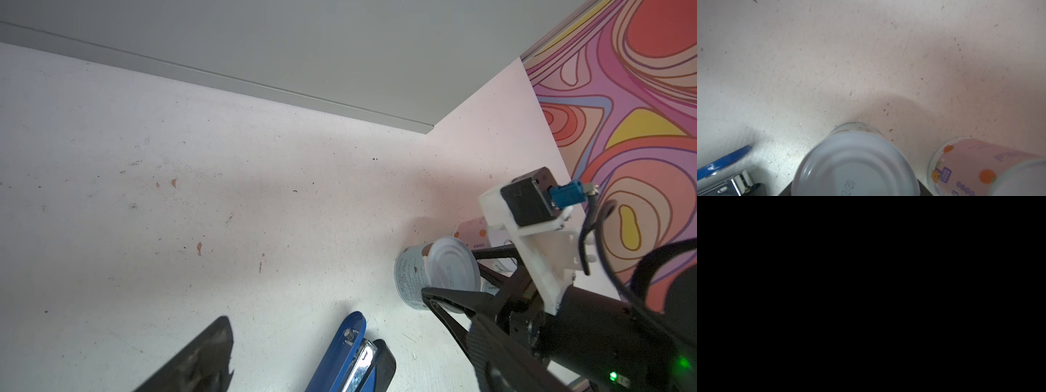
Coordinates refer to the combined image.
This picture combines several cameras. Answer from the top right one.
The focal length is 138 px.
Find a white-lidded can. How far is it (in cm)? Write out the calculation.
Position in the image: (855, 181)
Opposite edges: (794, 176), (915, 176)
Apparent size = 915 - 794 = 121 px
Real size ~ 6.9 cm
Distance from the camera = focal length * real size / apparent size = 138 * 6.9 / 121 = 7.9 cm
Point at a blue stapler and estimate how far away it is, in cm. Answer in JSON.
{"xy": [709, 187], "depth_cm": 12.2}
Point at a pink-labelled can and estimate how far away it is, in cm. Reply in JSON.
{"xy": [964, 177], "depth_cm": 9.9}
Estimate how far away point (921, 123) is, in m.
0.141
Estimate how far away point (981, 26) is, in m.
0.140
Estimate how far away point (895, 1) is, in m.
0.141
